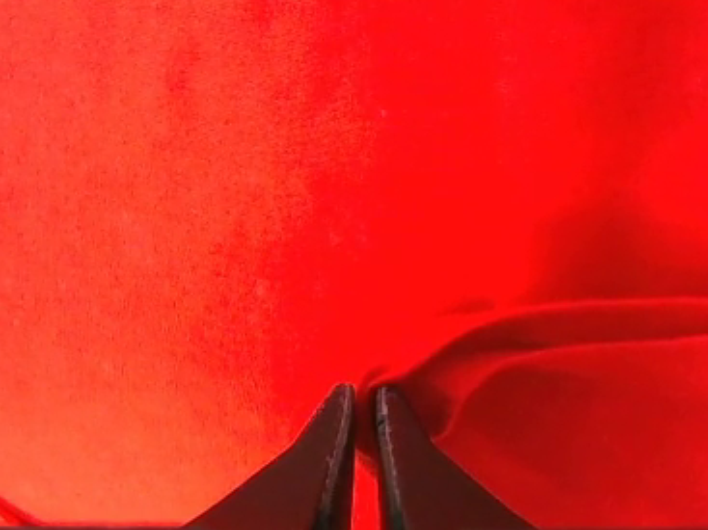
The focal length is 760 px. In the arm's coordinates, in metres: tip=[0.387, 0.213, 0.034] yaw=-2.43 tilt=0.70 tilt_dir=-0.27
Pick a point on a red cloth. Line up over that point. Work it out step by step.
Red cloth: pixel (159, 135)
Going straight down, the gripper lands at: (397, 372)
Gap right in the picture ≈ -0.060 m
Gap up in the picture ≈ 0.047 m
Picture right, in the arm's axes = (cos(yaw), sin(yaw)) = (cos(-2.43), sin(-2.43)) = (-0.757, -0.653)
Picture up, in the arm's axes = (-sin(yaw), cos(yaw)) = (0.653, -0.757)
Move = gap right * picture right + gap up * picture up = -0.060 * (-0.757, -0.653) + 0.047 * (0.653, -0.757) = (0.076, 0.004) m
Goal = tip + move = (0.387, 0.213) + (0.076, 0.004) = (0.463, 0.217) m
Length of the move = sqrt(0.076^2 + 0.004^2) = 0.076 m
Lined up before the move (within 0.02 m)? 0.076 >= 0.02, so no
